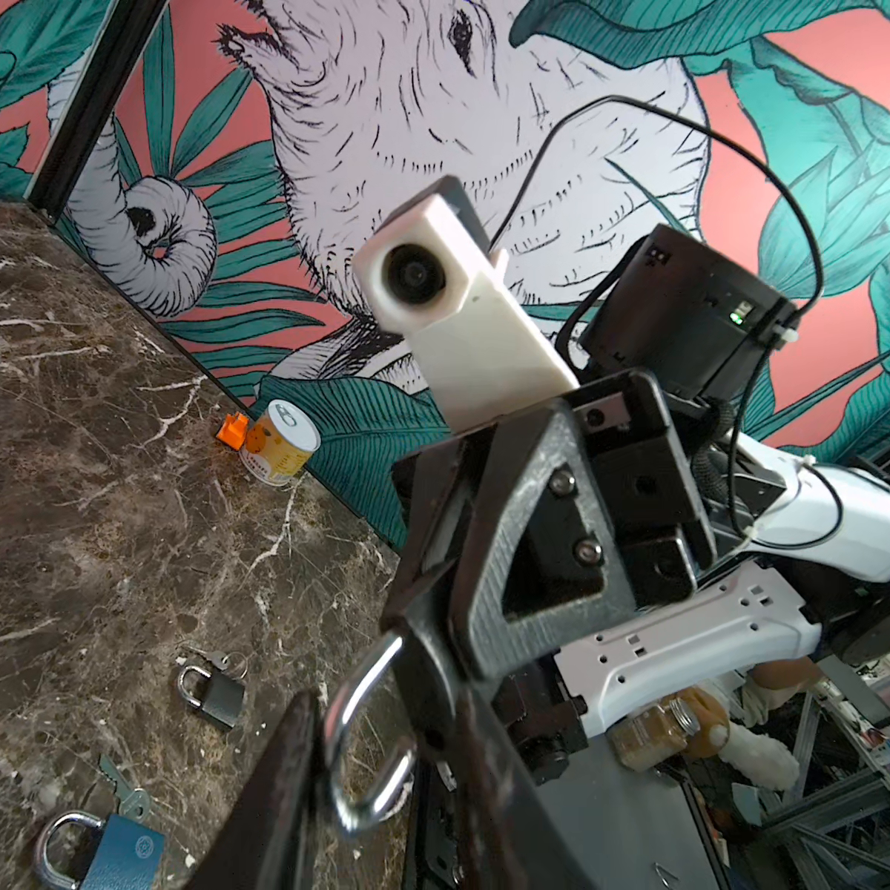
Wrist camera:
Side of the gripper the smaller dark padlock at [216, 702] is on (as seen in the image): left
best vertical move in the frame to get away from the blue padlock at [127, 857]: up
The gripper is, relative to the blue padlock at [127, 857] in this image, on the right.
The vertical direction in the picture that takes the blue padlock at [127, 857] to the smaller dark padlock at [216, 702] is up.
